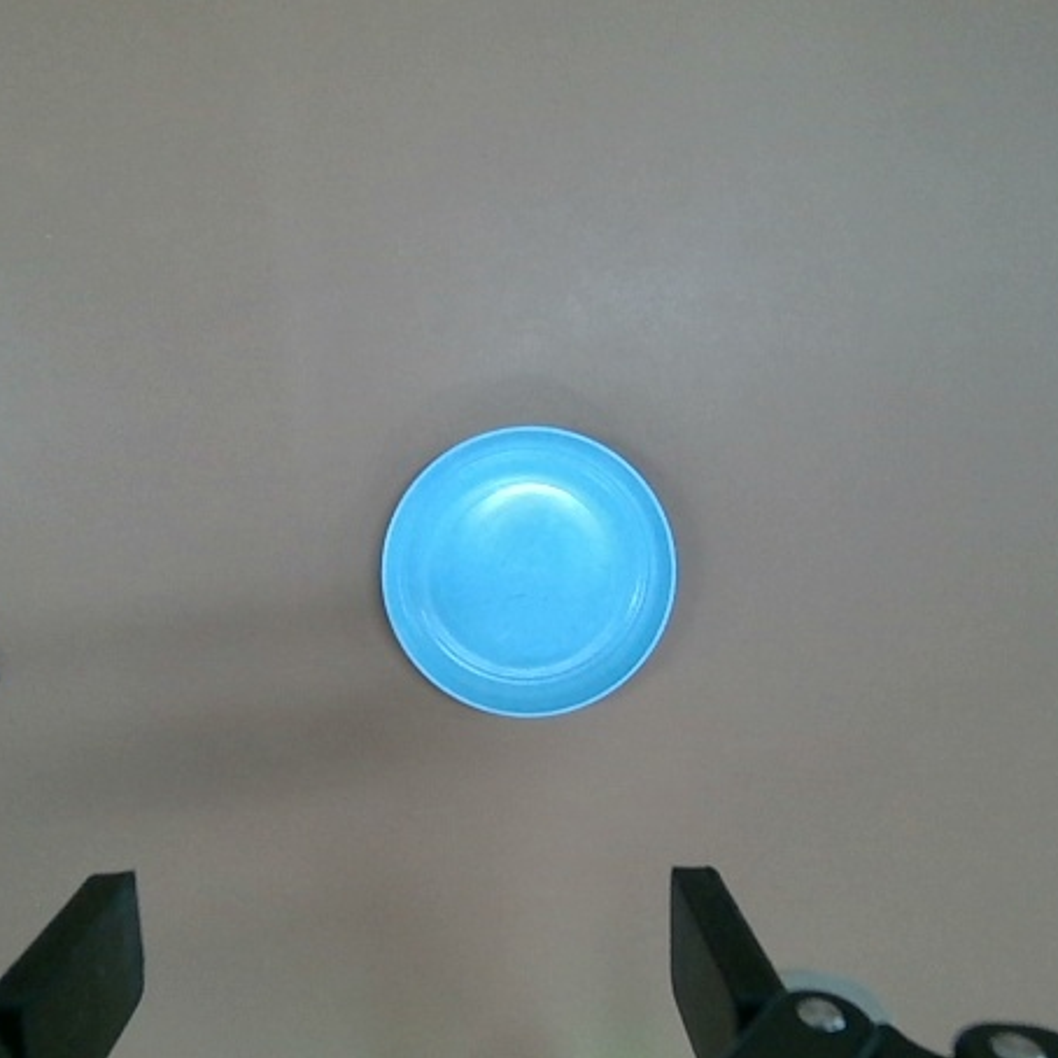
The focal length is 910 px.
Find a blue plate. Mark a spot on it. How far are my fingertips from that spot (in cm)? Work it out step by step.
Where the fingertips would meet: pixel (404, 886), depth ≈ 16.4 cm
Blue plate: pixel (530, 560), depth ≈ 62.5 cm
Ahead = object depth - fingertip depth = 62.5 - 16.4 = 46.1 cm
Right of the fingertips ≈ 5.6 cm
Down from the fingertips ≈ -5.8 cm
Straight-line distance = sqrt(ahead^2 + right^2 + down^2) = sqrt(46.1^2 + 5.6^2 + (-5.8)^2) = 46.8 cm
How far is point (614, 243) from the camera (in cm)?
60.1
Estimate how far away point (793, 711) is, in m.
0.640
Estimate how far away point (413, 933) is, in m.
0.667
